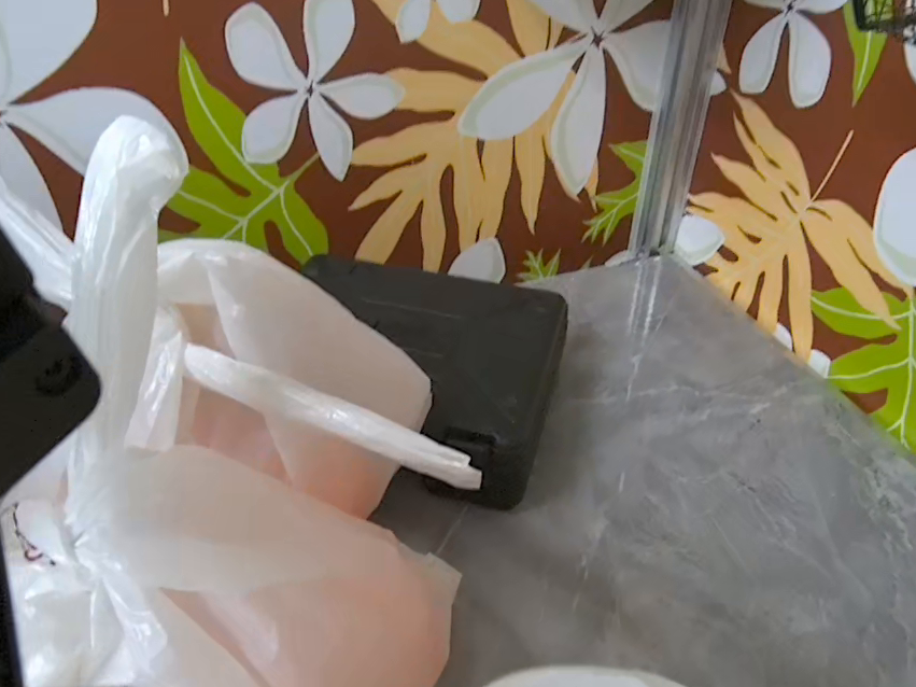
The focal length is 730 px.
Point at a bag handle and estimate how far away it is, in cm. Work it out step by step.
Location: (265, 390)
Edge pixels: (184, 359), (480, 474)
Apparent size = √((480 - 184)² + (474 - 359)²) = 318 px
Physical size ≈ 16.0 cm
Distance = focal length × physical size / apparent size = 730 × 16.0 / 318 = 36.7 cm
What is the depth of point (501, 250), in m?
0.767
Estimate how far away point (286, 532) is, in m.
0.288
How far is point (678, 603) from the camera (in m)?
0.454
